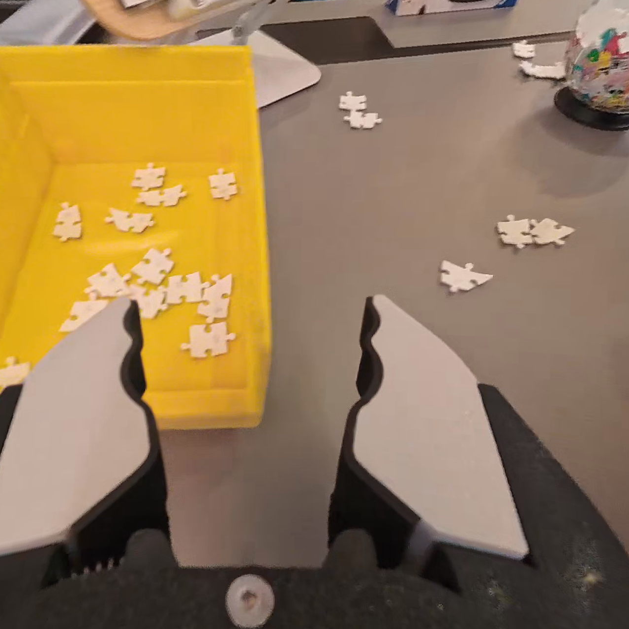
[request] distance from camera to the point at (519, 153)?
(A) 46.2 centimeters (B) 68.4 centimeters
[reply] A
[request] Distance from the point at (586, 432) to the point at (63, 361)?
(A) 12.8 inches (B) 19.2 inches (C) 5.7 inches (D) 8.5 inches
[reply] A
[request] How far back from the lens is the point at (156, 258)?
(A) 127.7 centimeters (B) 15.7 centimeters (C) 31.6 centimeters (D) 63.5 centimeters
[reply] C
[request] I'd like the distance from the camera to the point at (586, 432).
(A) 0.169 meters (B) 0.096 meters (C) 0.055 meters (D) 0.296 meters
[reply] D
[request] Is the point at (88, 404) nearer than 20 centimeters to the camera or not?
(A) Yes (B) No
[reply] A
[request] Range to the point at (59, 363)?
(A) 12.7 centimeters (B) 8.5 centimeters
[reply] B
